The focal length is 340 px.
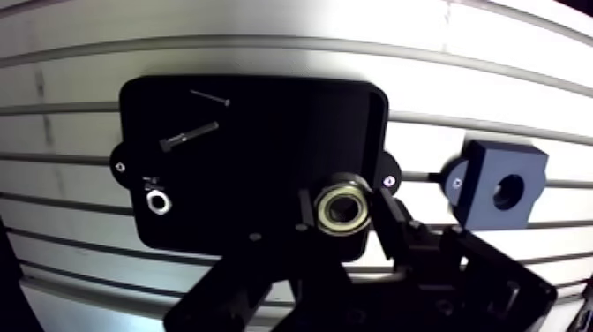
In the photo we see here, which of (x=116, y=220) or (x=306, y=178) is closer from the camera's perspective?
(x=306, y=178)

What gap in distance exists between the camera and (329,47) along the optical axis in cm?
23.5

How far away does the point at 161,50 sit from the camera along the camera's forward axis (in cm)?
23.5

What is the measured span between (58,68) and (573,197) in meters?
0.53

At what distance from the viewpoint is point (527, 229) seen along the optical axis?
291mm

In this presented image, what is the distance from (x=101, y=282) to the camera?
1.105 feet

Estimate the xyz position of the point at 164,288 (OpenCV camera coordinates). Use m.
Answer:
(-0.126, 0.126, 0.328)

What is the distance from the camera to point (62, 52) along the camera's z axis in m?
0.24

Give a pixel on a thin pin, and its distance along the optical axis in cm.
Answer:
(209, 96), 23.9 cm

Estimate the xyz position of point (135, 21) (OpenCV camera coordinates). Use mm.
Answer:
(-114, -114, 226)

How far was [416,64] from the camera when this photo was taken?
0.761 feet

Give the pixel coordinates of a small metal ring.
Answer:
(161, 202)

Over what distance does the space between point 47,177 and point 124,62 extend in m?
0.15

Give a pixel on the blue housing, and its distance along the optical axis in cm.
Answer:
(503, 184), 26.4 cm

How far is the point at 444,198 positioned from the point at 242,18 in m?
0.22

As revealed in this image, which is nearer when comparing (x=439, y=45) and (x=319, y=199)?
(x=319, y=199)

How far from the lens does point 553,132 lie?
250 mm

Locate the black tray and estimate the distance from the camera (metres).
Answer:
(264, 132), 0.250 metres

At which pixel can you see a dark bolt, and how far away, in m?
(189, 138), 0.247 m

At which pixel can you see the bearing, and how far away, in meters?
(342, 207), 0.181 meters

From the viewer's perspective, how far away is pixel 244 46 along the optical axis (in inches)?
9.25

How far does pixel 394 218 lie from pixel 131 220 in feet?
0.81

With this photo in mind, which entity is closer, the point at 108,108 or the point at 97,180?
the point at 108,108
